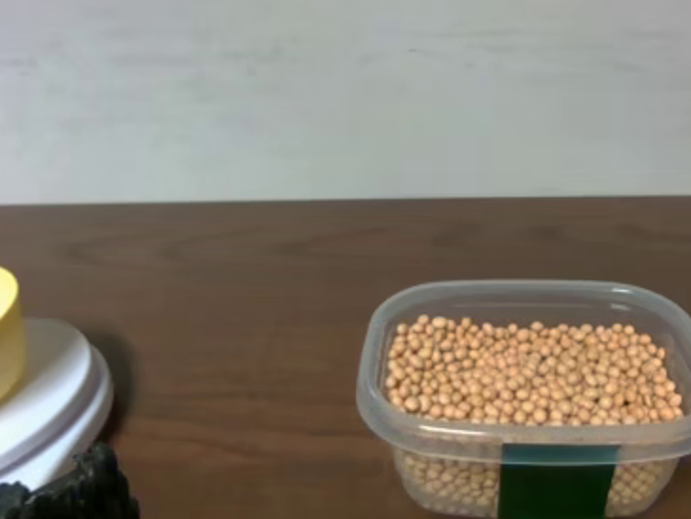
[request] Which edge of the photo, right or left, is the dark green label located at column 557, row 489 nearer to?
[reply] right
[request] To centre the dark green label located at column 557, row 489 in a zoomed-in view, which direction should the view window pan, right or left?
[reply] right
